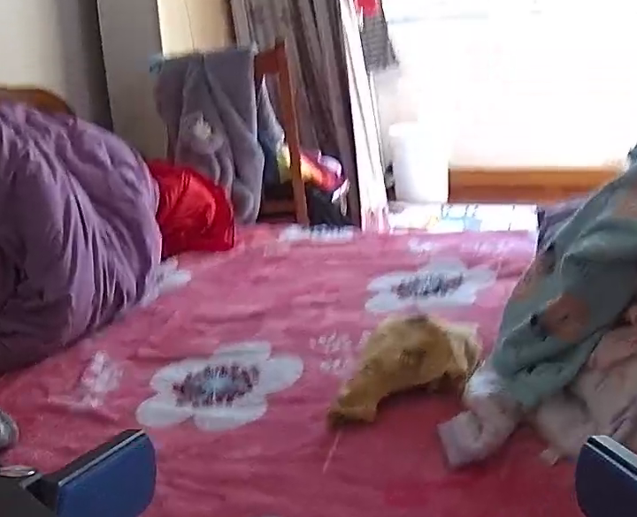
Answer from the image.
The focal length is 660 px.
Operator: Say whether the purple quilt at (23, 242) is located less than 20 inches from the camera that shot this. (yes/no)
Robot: No.
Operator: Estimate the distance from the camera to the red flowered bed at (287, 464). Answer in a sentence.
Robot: Looking through the camera, the red flowered bed at (287, 464) is about 27.4 inches away.
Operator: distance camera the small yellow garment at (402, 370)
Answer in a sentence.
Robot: In camera coordinates, the small yellow garment at (402, 370) has a depth of 31.0 inches.
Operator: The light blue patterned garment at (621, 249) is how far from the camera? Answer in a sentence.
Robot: The camera depth at the light blue patterned garment at (621, 249) is 24.8 inches.
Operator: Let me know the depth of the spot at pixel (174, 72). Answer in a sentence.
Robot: Judging by eye, the spot at pixel (174, 72) is 68.7 inches from the camera.
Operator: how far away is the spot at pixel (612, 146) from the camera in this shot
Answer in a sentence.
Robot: The camera sees the spot at pixel (612, 146) at a depth of 131.8 inches.
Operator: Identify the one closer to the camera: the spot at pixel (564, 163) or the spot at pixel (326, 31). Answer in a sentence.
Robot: Between the spot at pixel (326, 31) and the spot at pixel (564, 163), the nearer to the camera turns out to be the spot at pixel (326, 31).
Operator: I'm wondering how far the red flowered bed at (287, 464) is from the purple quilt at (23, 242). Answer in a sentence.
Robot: As the crow flies, the purple quilt at (23, 242) to the red flowered bed at (287, 464) is 23.7 inches.
